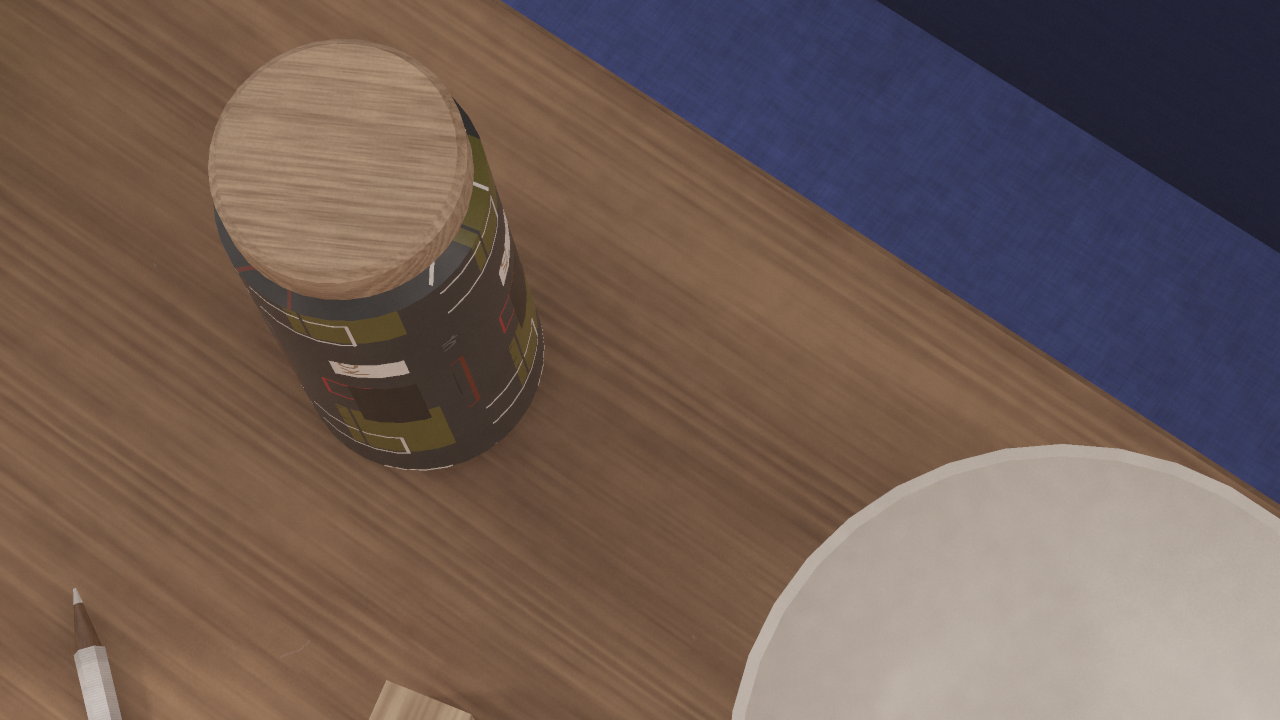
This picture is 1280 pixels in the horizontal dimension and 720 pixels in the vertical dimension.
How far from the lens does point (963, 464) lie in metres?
0.810

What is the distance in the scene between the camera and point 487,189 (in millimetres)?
759

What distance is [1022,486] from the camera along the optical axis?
2.684 feet

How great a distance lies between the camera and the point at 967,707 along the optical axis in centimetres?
83.8

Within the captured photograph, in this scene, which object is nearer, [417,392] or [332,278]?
[332,278]

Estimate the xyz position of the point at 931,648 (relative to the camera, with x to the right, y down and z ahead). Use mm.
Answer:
(71, 70, 837)

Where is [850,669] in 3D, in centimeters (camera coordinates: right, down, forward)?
(5.0, 7.4, 82.8)

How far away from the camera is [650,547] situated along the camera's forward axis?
2.823ft

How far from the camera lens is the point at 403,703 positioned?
0.830 meters

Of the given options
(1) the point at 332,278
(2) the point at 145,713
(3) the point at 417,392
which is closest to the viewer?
(1) the point at 332,278

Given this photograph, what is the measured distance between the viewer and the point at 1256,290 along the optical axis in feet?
4.969

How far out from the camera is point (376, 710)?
0.830 meters

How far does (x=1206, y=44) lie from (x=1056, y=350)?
188 mm

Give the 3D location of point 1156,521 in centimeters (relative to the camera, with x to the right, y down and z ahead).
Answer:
(12.2, 3.8, 82.0)

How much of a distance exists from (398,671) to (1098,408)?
0.610 feet

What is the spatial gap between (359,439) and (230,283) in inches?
2.67

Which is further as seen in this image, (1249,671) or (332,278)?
(1249,671)

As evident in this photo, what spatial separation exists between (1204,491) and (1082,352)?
2.333 feet

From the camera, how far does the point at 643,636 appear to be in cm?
85.4

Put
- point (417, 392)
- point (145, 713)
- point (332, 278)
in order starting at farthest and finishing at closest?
point (145, 713)
point (417, 392)
point (332, 278)

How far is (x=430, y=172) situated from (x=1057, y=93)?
32.35 inches

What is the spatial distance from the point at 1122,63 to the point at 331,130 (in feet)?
2.483
